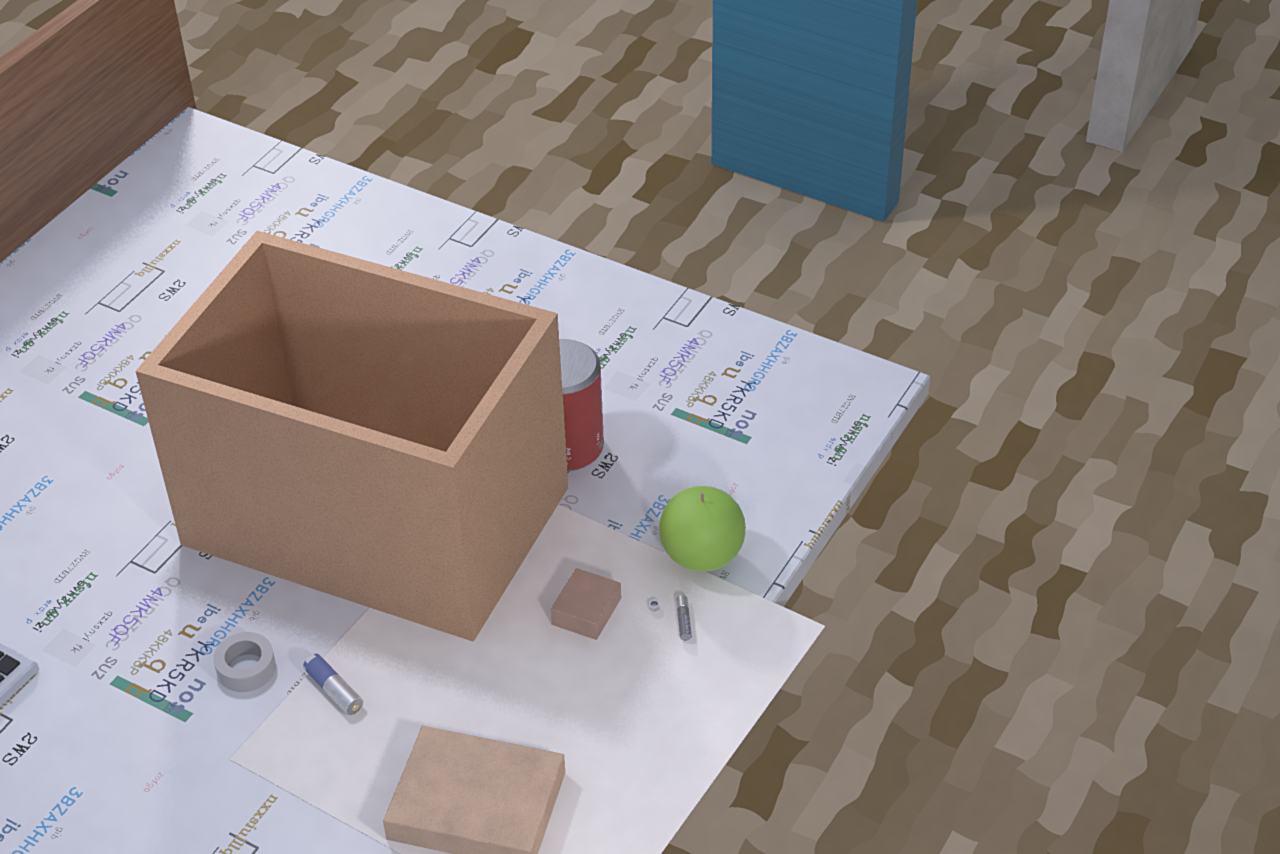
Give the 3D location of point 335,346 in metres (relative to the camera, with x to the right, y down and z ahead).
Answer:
(-0.282, -0.075, 1.914)

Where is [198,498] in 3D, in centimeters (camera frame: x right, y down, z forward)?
(-39.2, 6.3, 183.2)

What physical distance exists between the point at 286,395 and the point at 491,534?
1.048ft

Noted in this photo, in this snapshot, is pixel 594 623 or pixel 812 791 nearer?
pixel 594 623

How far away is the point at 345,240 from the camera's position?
7.226 feet

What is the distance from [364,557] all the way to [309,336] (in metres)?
0.25

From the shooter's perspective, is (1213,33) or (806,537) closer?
(806,537)

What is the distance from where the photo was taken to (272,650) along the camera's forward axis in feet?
5.85

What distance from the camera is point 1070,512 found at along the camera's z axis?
9.377ft

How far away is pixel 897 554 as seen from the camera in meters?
2.81

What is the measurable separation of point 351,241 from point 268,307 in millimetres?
314

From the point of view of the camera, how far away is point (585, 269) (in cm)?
216.2

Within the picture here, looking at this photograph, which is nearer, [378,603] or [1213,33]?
[378,603]

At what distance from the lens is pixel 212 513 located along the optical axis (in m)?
1.84

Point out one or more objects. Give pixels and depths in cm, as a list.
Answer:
- battery (333, 684): 175.6 cm

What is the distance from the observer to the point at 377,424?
1.97 meters

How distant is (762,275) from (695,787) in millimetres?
1624

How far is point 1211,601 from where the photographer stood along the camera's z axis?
2741 millimetres
